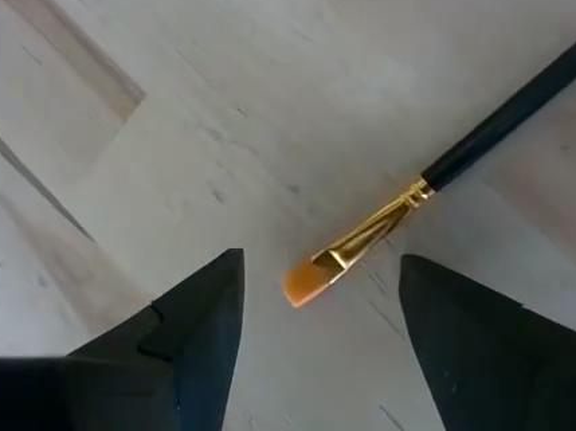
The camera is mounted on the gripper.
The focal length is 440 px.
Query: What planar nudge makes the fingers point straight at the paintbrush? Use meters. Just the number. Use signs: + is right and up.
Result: (0.034, 0.045)
